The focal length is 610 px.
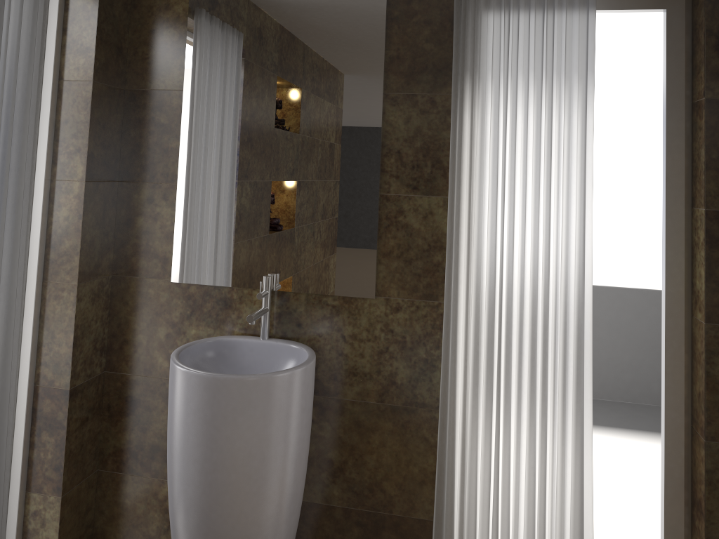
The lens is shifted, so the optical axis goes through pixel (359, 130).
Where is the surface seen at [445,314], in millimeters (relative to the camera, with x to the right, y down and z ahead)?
(286, 613, 2019)

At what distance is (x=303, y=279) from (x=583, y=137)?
107 cm

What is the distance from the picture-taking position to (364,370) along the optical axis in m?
2.10

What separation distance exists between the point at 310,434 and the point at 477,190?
1.03 m

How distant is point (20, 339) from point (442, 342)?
1462 millimetres

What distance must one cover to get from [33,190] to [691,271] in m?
2.29

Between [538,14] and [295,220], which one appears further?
[295,220]

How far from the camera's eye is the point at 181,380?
5.86 ft

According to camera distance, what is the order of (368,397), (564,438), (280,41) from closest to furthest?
(564,438)
(368,397)
(280,41)

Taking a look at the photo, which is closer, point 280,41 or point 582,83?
point 582,83

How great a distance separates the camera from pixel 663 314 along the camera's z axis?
204 centimetres

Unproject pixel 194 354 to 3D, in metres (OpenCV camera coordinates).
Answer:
(-0.56, 0.76, 2.04)

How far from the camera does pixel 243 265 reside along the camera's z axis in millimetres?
2202

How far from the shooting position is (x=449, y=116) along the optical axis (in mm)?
2114

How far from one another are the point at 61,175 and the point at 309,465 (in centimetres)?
134

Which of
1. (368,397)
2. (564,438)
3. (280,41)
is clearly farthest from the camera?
(280,41)

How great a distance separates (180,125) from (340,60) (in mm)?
663

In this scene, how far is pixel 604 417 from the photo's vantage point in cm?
399

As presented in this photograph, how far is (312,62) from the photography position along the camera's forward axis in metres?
2.22

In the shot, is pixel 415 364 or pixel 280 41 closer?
pixel 415 364

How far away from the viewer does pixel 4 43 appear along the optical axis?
172 cm

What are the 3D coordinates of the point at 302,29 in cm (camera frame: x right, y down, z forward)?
(-21, -37, 223)

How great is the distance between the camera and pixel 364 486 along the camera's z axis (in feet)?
6.78
